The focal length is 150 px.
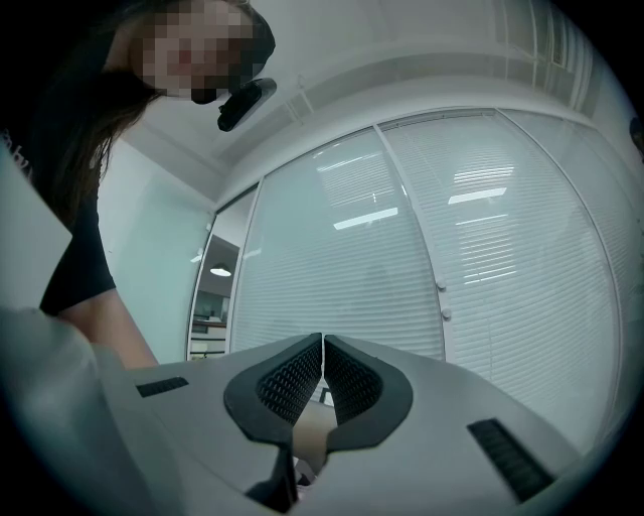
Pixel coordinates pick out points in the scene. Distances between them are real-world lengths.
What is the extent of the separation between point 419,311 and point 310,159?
120.4 centimetres

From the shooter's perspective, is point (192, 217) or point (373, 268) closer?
point (373, 268)

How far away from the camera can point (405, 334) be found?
443 millimetres

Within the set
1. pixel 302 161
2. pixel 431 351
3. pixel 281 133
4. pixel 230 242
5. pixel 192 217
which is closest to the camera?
pixel 431 351

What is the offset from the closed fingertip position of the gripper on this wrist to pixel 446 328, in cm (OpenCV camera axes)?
(39.8, 17.1, 26.8)

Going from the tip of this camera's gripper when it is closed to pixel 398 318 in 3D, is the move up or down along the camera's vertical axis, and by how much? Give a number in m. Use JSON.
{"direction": "down", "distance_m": 0.162}

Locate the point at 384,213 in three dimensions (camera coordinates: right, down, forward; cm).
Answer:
(28.2, -19.5, 63.8)

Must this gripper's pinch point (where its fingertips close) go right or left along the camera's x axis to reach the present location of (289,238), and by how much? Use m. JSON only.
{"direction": "left", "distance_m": 0.179}

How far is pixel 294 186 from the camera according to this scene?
1.018 meters

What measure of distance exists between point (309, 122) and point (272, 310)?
192.9 cm

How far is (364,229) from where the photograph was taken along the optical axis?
65.6cm

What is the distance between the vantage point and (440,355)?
0.364 metres

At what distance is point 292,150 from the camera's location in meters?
1.269

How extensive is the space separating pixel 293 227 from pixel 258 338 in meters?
0.643

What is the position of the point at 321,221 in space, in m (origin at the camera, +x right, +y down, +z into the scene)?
(-0.002, -0.187, 0.787)

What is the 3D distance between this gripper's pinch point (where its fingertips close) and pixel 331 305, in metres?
0.519

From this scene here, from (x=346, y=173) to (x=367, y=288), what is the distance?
67.4cm

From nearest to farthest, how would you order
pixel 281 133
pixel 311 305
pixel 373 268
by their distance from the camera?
pixel 373 268 < pixel 311 305 < pixel 281 133

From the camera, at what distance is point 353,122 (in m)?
1.029

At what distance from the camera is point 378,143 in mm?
818

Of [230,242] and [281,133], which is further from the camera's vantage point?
[230,242]

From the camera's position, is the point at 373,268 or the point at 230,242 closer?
the point at 373,268

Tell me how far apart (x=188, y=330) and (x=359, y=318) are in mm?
1691

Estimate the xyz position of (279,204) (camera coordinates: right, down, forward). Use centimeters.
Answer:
(-30.2, -37.3, 102.3)

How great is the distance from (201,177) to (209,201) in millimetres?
436

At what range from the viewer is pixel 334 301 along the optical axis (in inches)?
23.74

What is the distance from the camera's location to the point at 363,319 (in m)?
0.526
